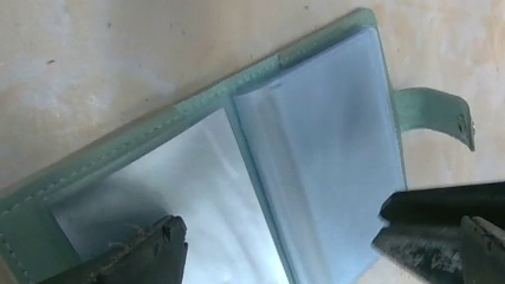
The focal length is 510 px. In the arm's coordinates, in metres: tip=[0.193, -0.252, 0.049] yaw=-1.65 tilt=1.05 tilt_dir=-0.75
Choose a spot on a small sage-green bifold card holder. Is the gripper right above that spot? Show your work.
Small sage-green bifold card holder: pixel (269, 159)
Going straight down, the gripper lands at: (242, 210)
Error right in the image ≈ 0.009 m
Error up in the image ≈ 0.017 m
Image right, in the arm's axes = (cos(yaw), sin(yaw)) = (cos(-1.65), sin(-1.65)) = (-0.079, -0.997)
Image up, in the arm's axes = (-sin(yaw), cos(yaw)) = (0.997, -0.079)
Move = error right * image right + error up * image up = 0.009 * (-0.079, -0.997) + 0.017 * (0.997, -0.079) = (0.016, -0.010) m
New position = tip + move = (0.193, -0.252) + (0.016, -0.010) = (0.209, -0.262) m
Length of the move = sqrt(0.016^2 + (-0.010)^2) = 0.019 m
Lined up (within 0.02 m)? 0.019 < 0.02, so yes
